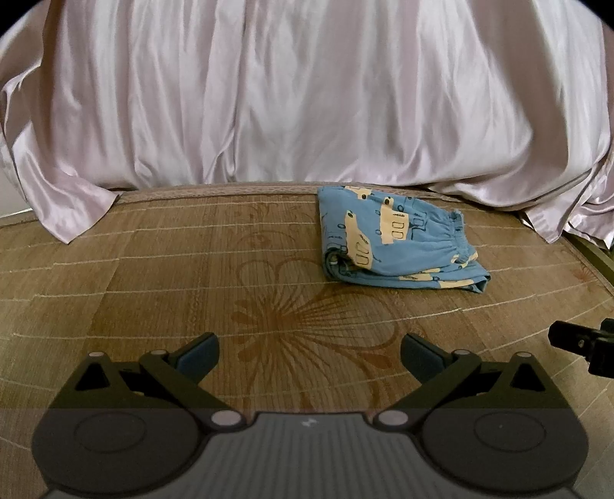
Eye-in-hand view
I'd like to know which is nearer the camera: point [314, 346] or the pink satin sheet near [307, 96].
point [314, 346]
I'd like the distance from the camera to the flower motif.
25.3 centimeters
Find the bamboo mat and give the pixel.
[154, 276]
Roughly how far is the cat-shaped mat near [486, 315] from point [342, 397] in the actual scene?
no cat-shaped mat visible
